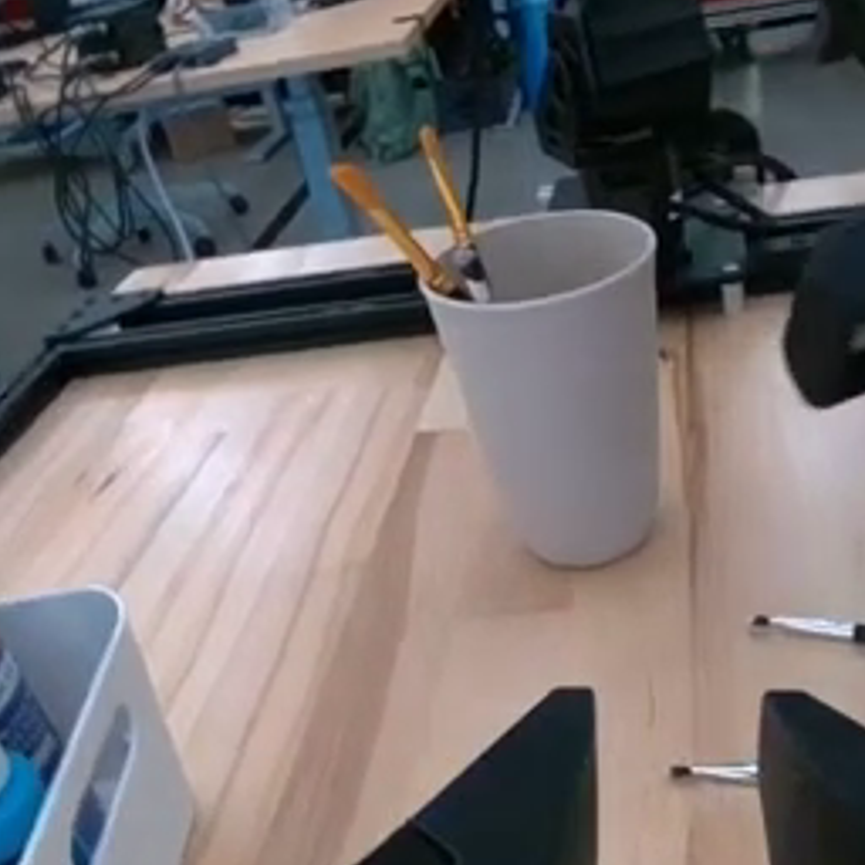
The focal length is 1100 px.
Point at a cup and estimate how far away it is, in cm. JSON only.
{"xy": [549, 380], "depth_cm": 37.2}
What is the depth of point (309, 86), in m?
1.95
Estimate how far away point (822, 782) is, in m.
0.09
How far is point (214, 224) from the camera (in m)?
3.47
